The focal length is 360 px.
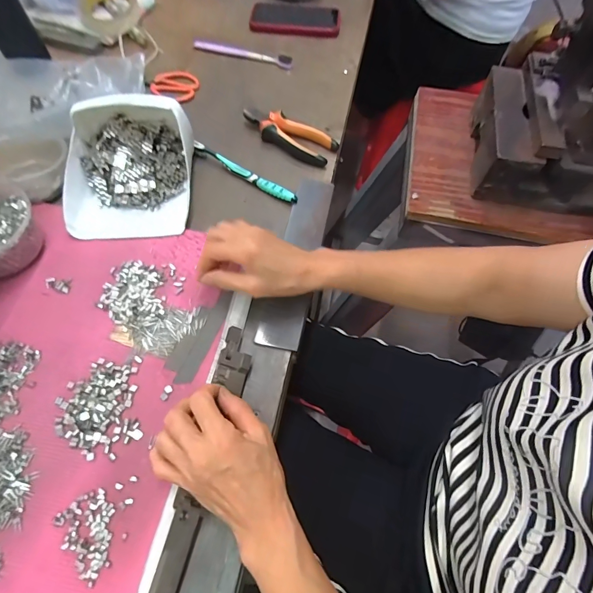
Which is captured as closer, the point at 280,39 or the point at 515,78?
the point at 515,78

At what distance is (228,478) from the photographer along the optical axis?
286mm

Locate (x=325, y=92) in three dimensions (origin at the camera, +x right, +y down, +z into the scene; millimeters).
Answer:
(50, -351, 616)

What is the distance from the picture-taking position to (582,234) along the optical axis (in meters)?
0.515

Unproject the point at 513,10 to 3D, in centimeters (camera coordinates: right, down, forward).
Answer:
(53.9, -71.1, 88.9)

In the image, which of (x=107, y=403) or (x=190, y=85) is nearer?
(x=107, y=403)

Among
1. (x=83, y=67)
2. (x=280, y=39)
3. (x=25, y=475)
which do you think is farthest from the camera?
(x=280, y=39)

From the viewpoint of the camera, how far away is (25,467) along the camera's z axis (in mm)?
334

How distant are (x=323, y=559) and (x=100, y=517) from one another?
30.1 centimetres

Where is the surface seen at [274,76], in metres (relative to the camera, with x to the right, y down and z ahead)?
(-0.037, -0.376, 0.611)

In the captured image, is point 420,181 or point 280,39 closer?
point 420,181

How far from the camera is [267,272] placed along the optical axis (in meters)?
0.355

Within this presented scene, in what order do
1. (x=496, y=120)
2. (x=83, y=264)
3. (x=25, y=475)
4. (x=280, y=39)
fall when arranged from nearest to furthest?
(x=25, y=475) < (x=83, y=264) < (x=496, y=120) < (x=280, y=39)

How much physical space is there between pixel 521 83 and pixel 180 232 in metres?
0.555

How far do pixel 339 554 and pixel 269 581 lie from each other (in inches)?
9.71

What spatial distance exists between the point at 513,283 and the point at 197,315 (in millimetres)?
337

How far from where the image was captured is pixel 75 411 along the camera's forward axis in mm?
351

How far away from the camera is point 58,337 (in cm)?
39.2

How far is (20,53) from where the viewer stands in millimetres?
574

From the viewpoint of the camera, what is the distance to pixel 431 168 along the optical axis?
57.1 cm

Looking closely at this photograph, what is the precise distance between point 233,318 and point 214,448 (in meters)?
0.154

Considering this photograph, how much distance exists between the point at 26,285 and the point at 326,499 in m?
0.482

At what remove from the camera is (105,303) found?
0.408 meters
